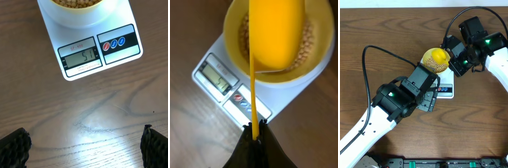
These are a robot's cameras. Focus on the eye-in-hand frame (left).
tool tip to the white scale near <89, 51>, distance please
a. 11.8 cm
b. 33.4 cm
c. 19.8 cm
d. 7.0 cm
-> c
